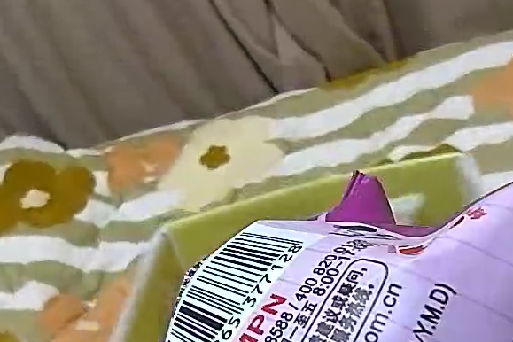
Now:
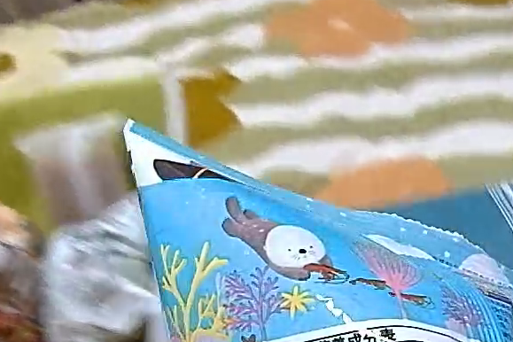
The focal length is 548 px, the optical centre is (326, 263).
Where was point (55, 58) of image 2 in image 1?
[269, 146]
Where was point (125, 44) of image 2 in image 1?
[337, 127]
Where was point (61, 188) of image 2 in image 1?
hidden
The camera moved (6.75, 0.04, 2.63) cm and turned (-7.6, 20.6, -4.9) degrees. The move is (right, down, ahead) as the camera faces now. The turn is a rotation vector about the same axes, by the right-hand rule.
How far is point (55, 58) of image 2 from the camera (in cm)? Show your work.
In image 1: (269, 146)
Lens distortion: too large to triangulate
Depth by eye ≈ 93.2 cm
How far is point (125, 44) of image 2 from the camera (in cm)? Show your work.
In image 1: (337, 127)
Lens distortion: too large to triangulate
Depth by eye ≈ 97.6 cm
